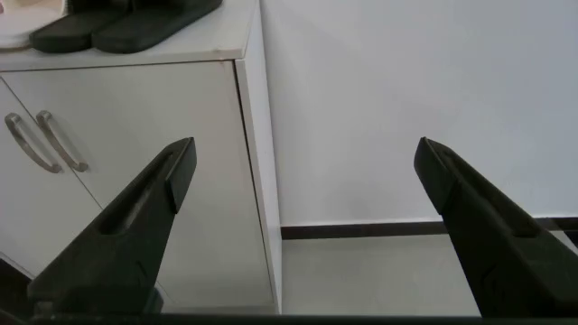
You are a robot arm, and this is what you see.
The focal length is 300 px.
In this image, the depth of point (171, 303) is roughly 0.864 m.
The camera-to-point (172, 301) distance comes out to 0.873 m.
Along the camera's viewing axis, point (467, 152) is 0.821 m out.
